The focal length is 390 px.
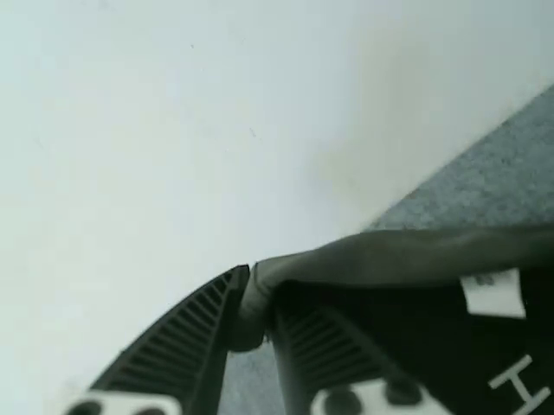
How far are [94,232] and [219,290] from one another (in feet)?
0.673

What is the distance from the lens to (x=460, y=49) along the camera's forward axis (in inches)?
10.43

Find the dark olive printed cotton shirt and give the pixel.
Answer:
[407,255]

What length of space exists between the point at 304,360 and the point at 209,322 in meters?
0.028

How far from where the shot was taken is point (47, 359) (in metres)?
0.331

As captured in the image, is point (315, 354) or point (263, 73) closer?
point (315, 354)

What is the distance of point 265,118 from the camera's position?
264 millimetres

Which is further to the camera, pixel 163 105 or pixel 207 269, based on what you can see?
pixel 207 269

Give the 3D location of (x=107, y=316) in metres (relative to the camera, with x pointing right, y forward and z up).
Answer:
(-0.138, 0.322, -0.088)

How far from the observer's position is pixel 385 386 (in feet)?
0.248

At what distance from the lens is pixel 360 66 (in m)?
0.259

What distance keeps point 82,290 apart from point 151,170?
0.118 m

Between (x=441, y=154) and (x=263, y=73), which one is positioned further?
(x=441, y=154)

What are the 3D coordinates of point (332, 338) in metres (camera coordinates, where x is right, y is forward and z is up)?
(0.014, 0.095, -0.031)

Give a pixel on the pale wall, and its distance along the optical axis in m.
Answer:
(173, 130), 0.259 m

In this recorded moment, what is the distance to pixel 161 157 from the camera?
0.871 feet

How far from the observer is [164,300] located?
0.324m

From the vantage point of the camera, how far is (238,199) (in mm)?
288

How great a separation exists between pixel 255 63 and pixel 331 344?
206 mm
